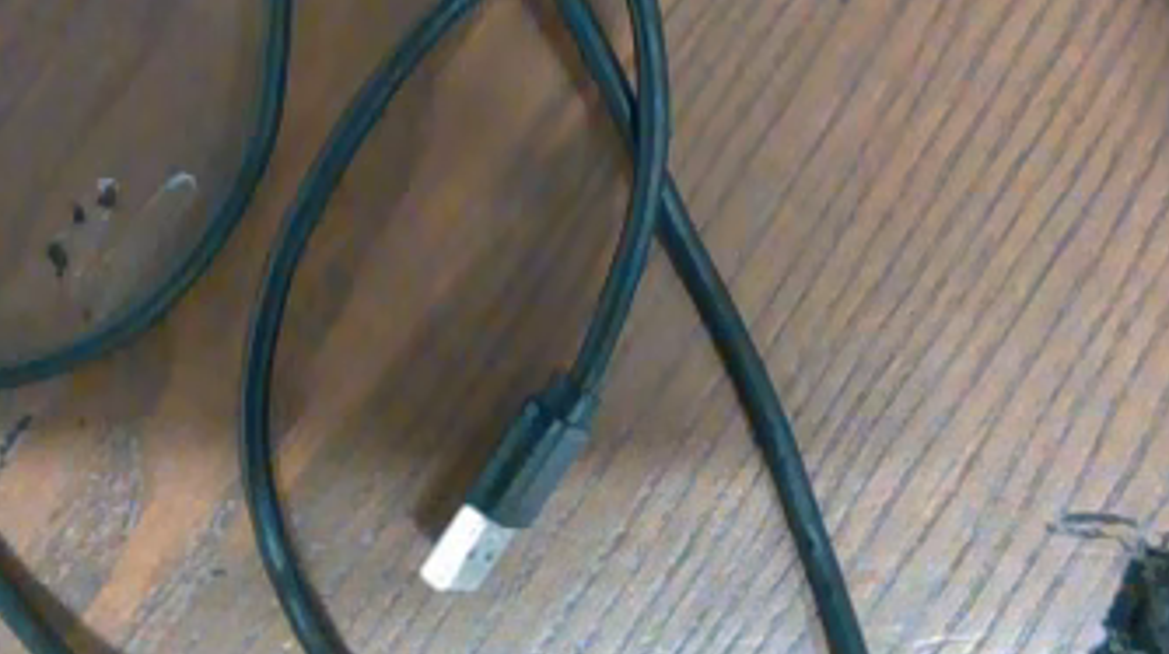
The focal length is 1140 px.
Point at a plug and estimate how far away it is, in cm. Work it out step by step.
Pixel: (547, 435)
Opposite edges: (442, 588), (578, 389)
Span in pixels = sqrt((578 - 442)^2 + (588 - 389)^2) = 241 px
True span ≈ 3.4 cm
Distance from the camera = focal length * true span / span in pixels = 1140 * 3.4 / 241 = 16.1 cm
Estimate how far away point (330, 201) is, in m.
0.18
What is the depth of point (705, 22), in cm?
17.9
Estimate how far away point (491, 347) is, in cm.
17.4
